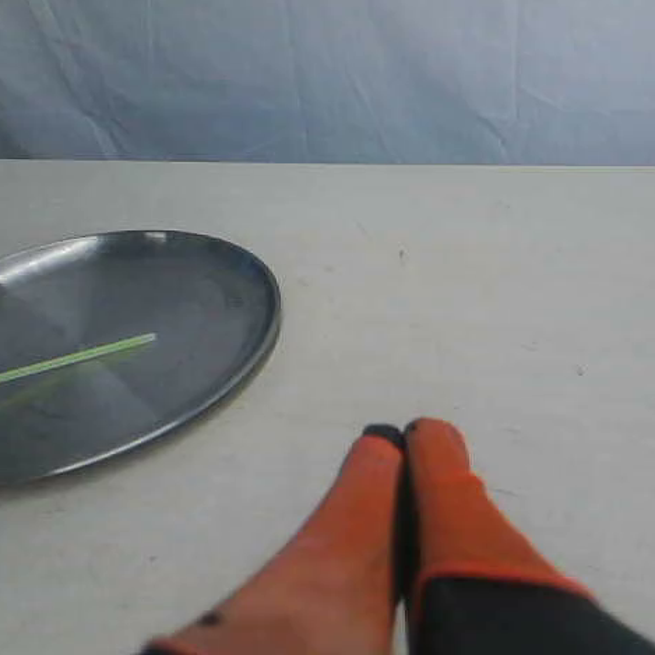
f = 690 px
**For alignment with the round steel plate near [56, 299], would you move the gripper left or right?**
left

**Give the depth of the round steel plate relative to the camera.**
489 mm

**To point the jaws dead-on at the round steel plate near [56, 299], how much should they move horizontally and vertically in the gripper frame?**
left: 242 mm, down: 105 mm

